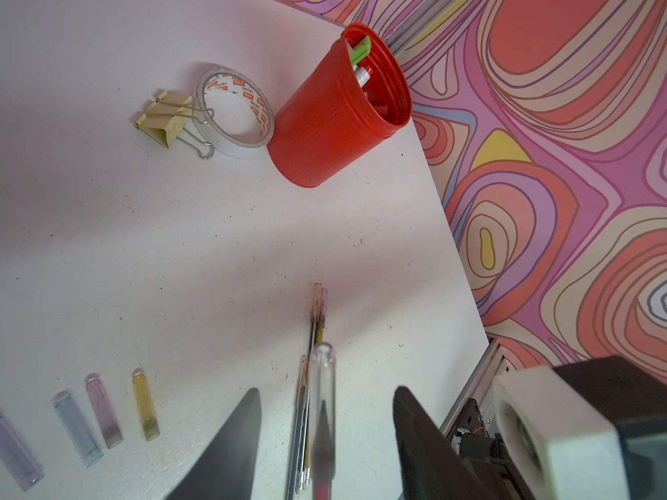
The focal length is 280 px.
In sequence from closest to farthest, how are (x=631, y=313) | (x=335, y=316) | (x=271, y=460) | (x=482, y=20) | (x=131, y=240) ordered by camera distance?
1. (x=131, y=240)
2. (x=271, y=460)
3. (x=335, y=316)
4. (x=631, y=313)
5. (x=482, y=20)

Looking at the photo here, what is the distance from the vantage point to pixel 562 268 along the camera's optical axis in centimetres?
57.9

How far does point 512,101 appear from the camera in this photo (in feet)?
1.87

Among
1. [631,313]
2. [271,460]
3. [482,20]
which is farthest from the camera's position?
[482,20]

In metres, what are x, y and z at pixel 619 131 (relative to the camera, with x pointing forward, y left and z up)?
(0.480, -0.484, 0.188)

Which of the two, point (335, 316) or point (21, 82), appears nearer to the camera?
point (21, 82)

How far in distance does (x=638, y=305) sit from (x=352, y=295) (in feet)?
1.75

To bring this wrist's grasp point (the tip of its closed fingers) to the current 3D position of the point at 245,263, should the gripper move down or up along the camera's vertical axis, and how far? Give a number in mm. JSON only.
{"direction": "up", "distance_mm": 35}

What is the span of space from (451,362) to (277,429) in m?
0.38

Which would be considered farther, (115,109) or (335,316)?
(335,316)

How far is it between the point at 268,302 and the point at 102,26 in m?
0.30

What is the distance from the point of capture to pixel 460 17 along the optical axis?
599 mm

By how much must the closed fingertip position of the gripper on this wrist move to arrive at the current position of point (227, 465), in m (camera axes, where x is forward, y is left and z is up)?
(-0.031, 0.022, 0.002)

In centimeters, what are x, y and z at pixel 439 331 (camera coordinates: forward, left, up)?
(53.5, -19.9, -14.3)

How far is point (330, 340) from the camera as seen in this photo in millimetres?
362

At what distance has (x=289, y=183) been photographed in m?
0.37

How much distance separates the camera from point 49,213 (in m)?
0.21

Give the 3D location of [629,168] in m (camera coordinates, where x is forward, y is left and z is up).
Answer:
(0.483, -0.502, 0.130)

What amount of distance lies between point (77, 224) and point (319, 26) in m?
0.49

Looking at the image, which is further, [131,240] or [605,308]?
[605,308]

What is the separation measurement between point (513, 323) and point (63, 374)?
2.560 ft

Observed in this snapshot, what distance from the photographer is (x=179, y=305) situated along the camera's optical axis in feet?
0.84

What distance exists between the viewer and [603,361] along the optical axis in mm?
105

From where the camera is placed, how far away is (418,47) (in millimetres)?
670

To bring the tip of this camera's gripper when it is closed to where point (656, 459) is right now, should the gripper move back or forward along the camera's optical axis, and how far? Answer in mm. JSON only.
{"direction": "back", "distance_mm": 17}

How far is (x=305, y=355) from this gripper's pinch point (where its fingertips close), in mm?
248

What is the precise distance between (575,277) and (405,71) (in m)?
0.58
